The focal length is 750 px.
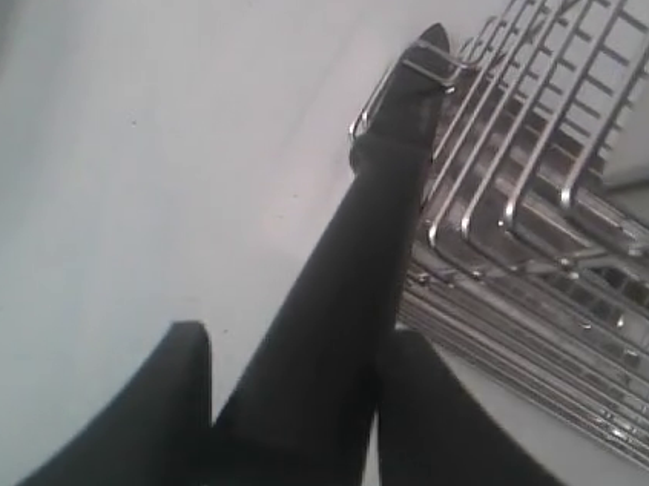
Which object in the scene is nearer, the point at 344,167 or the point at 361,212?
the point at 361,212

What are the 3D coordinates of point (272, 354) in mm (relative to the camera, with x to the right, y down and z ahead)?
(-7, 16, 108)

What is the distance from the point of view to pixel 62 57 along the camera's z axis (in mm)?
271

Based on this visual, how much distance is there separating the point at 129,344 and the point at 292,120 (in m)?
0.102

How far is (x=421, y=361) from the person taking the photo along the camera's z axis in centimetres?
10.4

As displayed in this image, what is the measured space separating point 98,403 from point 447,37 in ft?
0.629

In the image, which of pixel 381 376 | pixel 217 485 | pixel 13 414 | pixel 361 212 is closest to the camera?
pixel 217 485

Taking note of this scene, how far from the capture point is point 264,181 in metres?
0.283

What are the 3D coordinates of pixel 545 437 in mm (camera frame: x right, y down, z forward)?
(83, 74, 293)

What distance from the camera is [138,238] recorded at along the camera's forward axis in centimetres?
26.9

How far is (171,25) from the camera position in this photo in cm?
28.2

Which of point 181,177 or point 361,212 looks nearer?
point 361,212

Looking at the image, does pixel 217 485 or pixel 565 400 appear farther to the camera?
pixel 565 400

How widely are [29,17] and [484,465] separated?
0.820 feet

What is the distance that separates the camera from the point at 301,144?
0.945ft

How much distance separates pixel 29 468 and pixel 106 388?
0.034 m

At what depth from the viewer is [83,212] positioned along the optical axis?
0.266m

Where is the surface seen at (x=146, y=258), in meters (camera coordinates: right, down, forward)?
(-0.064, 0.005, 0.269)

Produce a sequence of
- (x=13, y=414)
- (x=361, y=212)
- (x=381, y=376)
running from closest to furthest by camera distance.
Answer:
(x=381, y=376) < (x=361, y=212) < (x=13, y=414)

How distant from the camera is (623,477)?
0.298m

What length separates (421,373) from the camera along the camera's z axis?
0.100m
